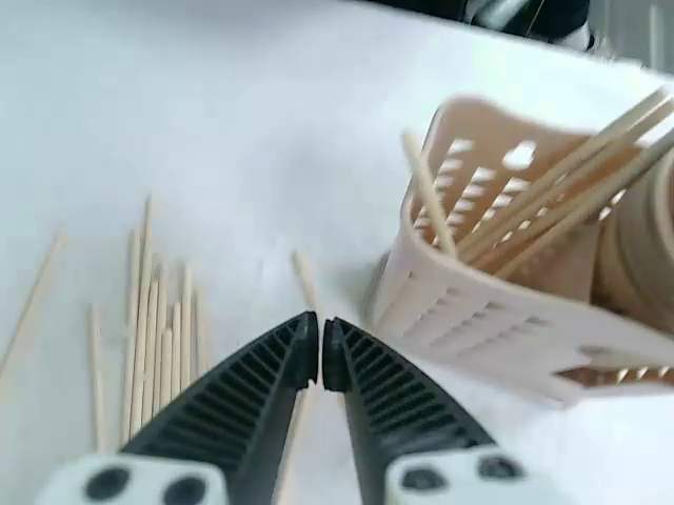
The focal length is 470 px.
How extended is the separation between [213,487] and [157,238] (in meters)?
0.280

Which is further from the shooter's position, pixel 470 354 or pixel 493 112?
pixel 470 354

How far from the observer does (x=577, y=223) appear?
0.185m

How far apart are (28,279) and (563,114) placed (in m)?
0.420

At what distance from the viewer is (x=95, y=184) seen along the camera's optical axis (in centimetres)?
33.8

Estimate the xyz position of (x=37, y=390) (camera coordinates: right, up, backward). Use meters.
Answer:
(-0.179, -0.080, -0.276)

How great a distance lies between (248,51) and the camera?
40.8 centimetres

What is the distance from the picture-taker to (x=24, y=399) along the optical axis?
0.273 m

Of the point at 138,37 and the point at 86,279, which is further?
the point at 138,37

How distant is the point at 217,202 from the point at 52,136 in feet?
0.447

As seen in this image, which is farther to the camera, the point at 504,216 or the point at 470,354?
the point at 470,354

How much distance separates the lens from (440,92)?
0.403m

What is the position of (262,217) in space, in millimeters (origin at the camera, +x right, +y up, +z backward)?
(-60, 25, -337)

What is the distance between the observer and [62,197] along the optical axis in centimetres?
33.1

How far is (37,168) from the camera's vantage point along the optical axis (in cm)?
34.0

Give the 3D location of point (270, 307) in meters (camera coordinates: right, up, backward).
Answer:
(-0.050, -0.036, -0.309)

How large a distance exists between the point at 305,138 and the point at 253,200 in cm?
6.9

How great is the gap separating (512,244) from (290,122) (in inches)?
9.12

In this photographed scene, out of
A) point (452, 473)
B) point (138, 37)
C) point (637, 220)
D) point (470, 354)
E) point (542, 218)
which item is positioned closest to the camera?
point (452, 473)

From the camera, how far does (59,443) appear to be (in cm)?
26.6

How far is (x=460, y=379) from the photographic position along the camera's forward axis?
0.981 feet

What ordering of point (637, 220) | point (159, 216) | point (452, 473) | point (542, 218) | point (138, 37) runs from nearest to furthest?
point (452, 473) < point (637, 220) < point (542, 218) < point (159, 216) < point (138, 37)

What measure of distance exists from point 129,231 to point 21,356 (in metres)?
0.097
